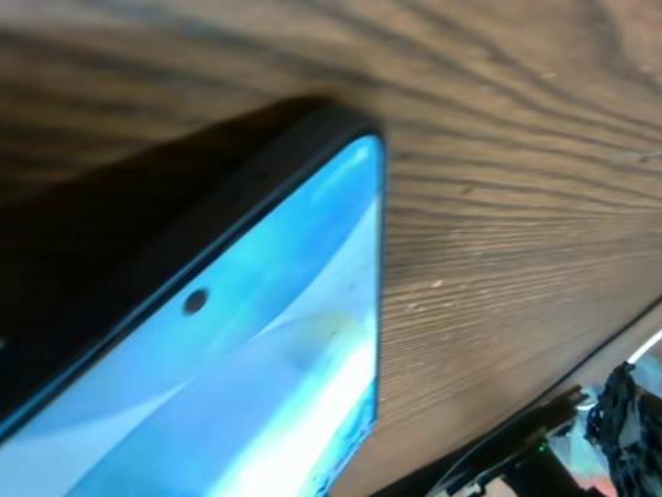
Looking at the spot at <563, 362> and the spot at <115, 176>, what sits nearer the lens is the spot at <115, 176>.
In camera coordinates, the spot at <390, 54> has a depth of 0.067 m.
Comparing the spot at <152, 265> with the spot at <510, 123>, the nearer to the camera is the spot at <152, 265>.
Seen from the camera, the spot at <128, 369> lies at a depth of 0.064 m.
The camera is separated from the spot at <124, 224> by 0.068 m.
